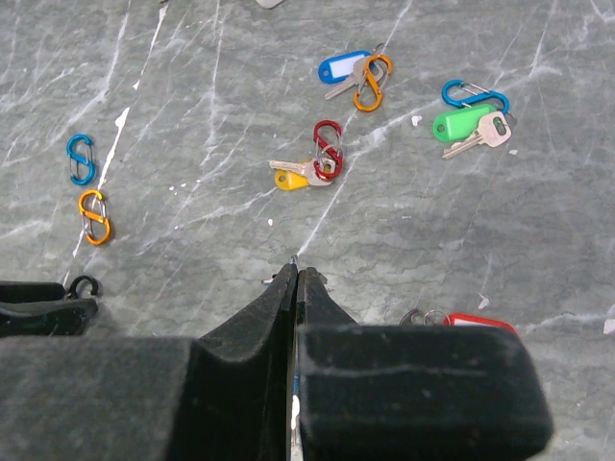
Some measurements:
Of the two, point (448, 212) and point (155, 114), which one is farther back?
Point (155, 114).

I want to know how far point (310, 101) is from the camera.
About 320 mm.

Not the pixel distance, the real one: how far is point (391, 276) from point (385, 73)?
About 169 mm.

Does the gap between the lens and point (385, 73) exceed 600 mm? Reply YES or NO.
NO.

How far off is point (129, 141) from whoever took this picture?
About 338 mm.

